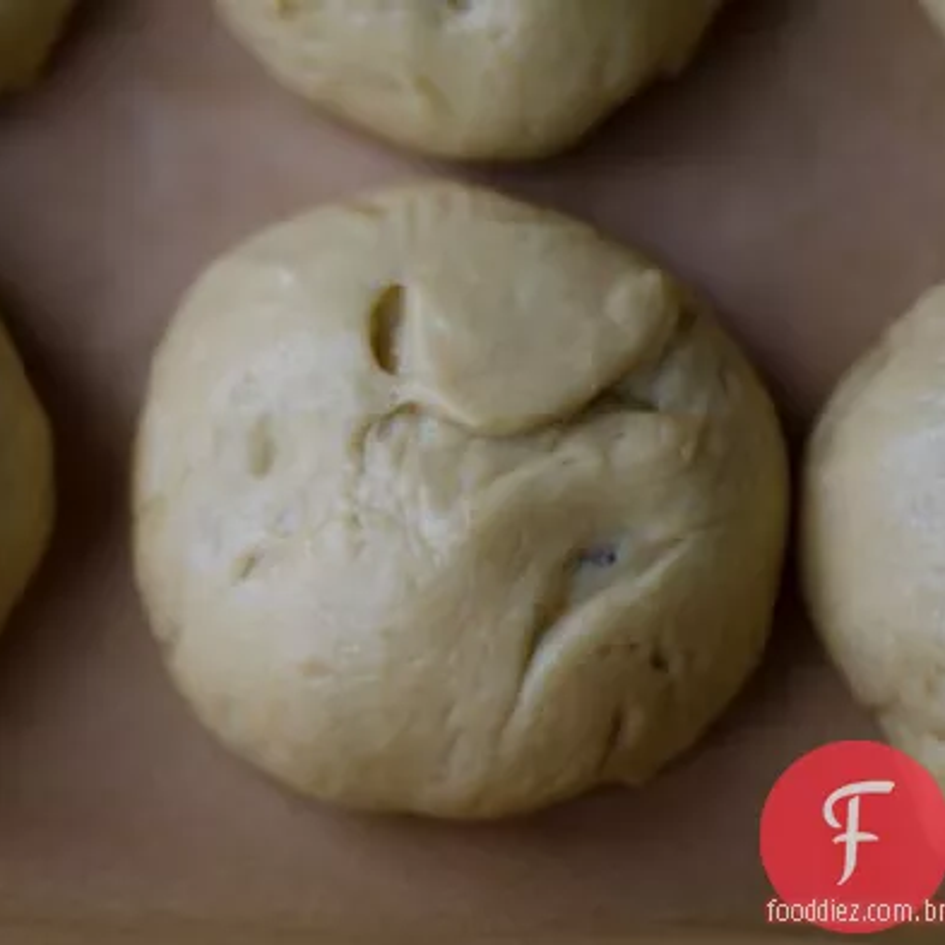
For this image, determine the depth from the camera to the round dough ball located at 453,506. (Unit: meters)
0.256

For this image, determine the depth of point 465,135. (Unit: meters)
0.277

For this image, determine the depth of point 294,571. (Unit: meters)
0.260

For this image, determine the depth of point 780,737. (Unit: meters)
0.280

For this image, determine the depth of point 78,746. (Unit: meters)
0.281

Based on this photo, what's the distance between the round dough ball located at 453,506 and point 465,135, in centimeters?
4.8

